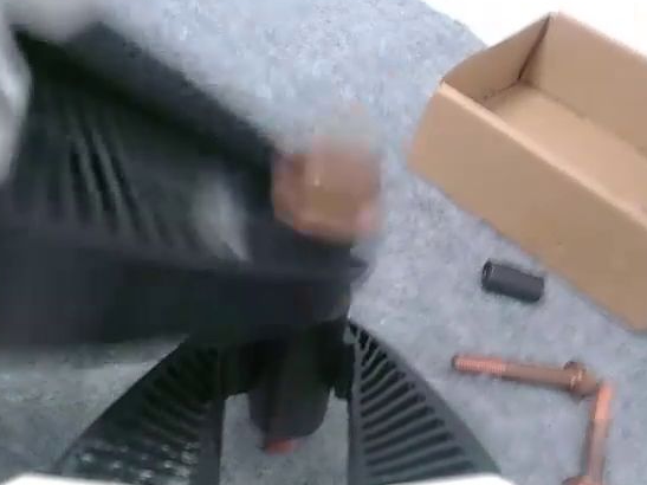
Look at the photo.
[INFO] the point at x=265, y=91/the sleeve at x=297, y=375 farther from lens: the point at x=265, y=91
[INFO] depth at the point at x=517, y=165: 321 mm
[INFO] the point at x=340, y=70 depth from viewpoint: 438 mm
